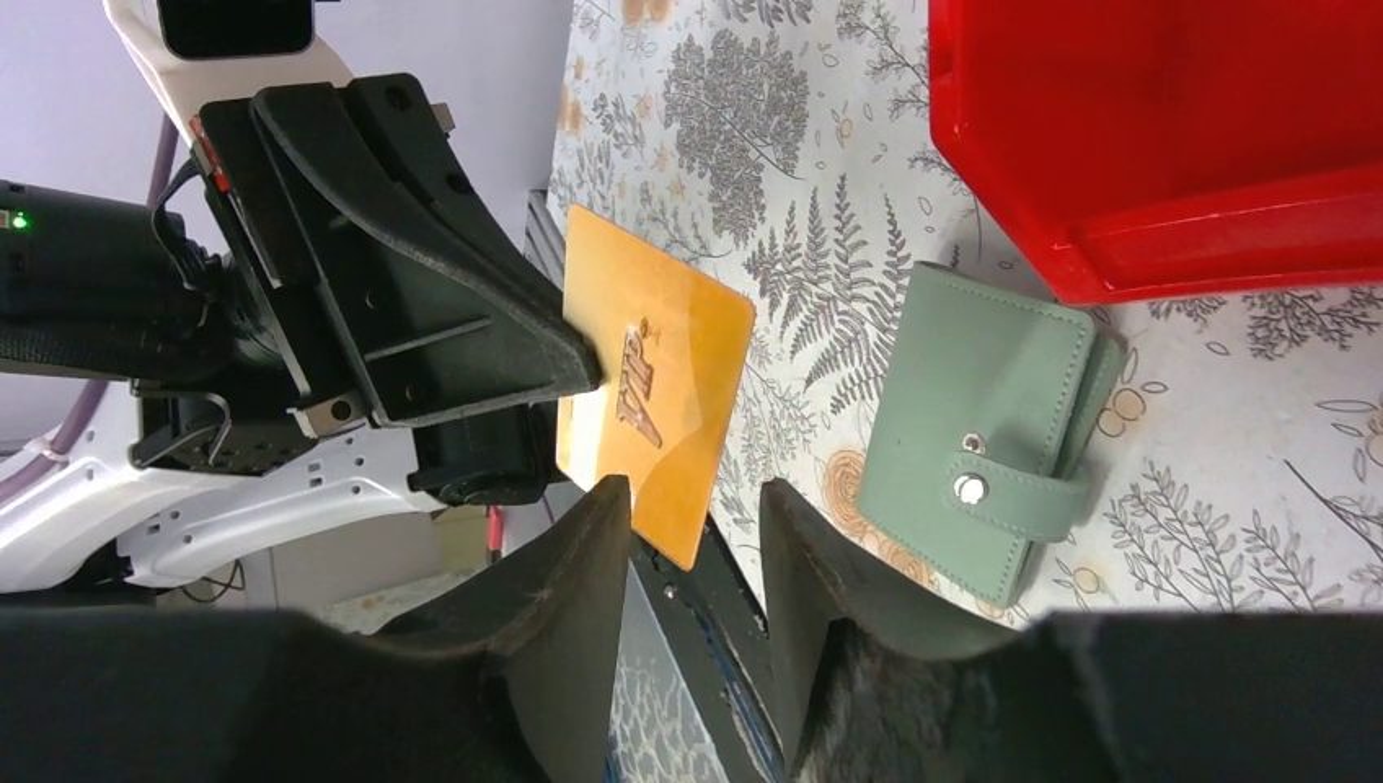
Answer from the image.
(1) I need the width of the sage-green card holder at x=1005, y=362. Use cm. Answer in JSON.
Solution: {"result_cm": 7.6}
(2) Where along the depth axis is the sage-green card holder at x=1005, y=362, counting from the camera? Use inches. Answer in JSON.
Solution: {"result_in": 8.8}
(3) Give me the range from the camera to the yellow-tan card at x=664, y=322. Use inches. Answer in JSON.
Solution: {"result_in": 6.0}
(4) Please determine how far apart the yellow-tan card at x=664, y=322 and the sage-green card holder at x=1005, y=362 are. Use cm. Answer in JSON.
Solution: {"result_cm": 12.6}
